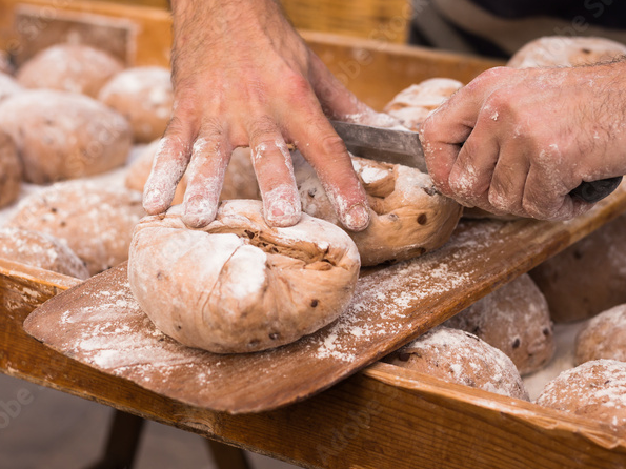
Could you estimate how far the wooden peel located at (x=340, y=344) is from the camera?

0.889 m

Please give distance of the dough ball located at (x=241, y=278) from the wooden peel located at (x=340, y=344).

0.082 m

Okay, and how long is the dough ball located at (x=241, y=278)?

0.150 m

